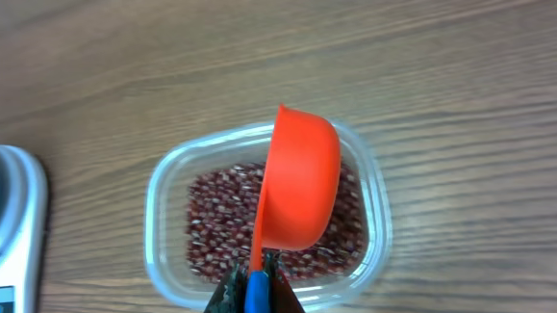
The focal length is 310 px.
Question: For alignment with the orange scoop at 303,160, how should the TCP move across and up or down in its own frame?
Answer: The in-plane displacement from the gripper axis to the orange scoop at 303,160 amounts to 1.4 cm to the right and 2.8 cm up.

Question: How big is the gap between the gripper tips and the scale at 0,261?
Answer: The gap between the jaw tips and the scale at 0,261 is about 35.4 cm.

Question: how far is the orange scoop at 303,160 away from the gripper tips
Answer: The gap from the gripper tips to the orange scoop at 303,160 is around 4.6 cm.

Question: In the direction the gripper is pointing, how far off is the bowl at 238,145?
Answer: The fingertips would draw level with the bowl at 238,145 after a forward move of 13.8 cm.

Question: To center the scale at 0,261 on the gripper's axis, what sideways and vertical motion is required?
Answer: In the gripper's own frame, pointing the fingers straight at the scale at 0,261 calls for a shift of 27.1 cm to the left and 14.4 cm down.

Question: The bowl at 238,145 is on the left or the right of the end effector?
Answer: To line up with the bowl at 238,145, the gripper must shift left.

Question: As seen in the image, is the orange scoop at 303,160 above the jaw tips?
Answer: Yes.

